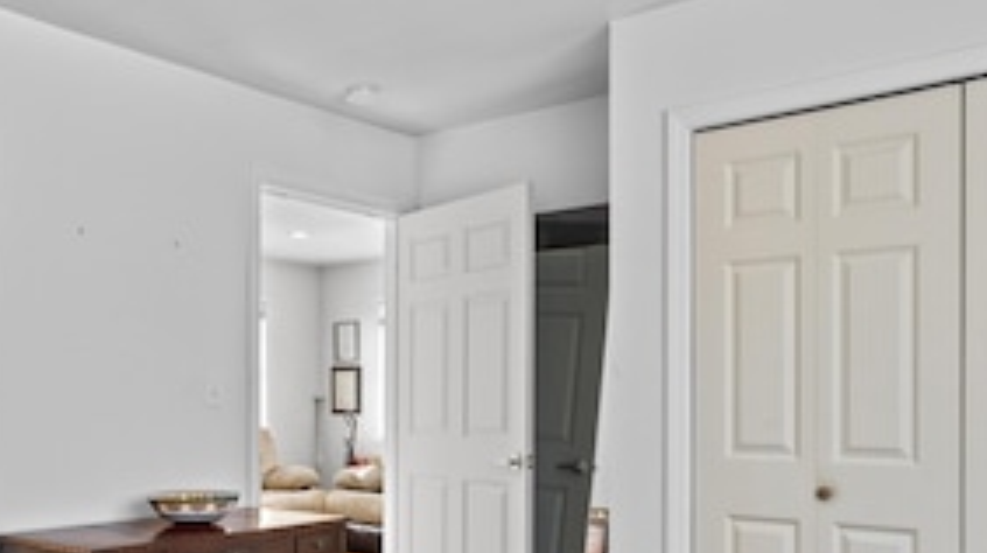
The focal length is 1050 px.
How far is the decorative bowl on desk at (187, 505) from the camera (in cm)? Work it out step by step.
Edges: (148, 503), (238, 503)
Real size ≈ 31.2 cm
Apparent size = 238 - 148 = 90 px
Depth = focal length × real size / apparent size = 1050 × 31.2 / 90 = 364.0 cm
